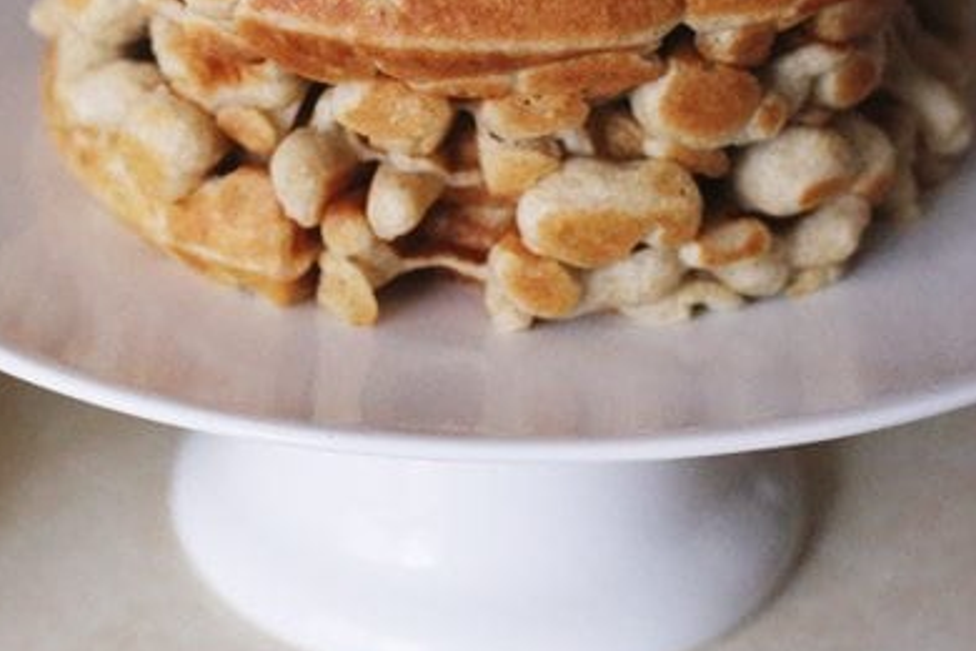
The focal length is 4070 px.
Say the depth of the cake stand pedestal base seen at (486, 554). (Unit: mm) Approx. 774 millimetres.
